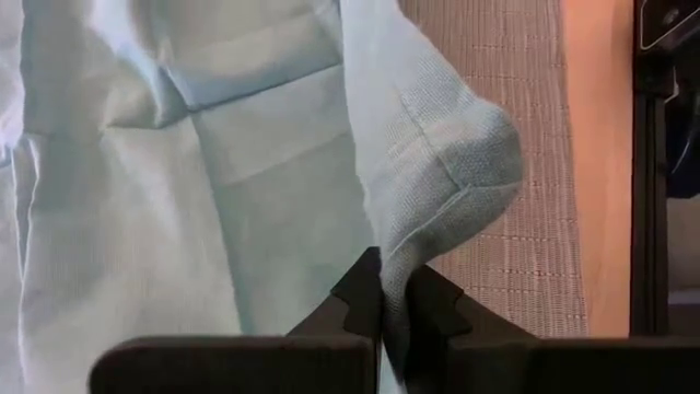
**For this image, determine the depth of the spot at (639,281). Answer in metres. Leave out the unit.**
0.209

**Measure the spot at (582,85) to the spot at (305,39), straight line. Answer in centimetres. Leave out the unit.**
19.7

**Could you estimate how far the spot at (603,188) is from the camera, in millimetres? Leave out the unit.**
229

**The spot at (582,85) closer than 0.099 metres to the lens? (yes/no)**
no

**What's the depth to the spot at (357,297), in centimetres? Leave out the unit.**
7.2

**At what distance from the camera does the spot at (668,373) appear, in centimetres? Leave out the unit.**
3.5

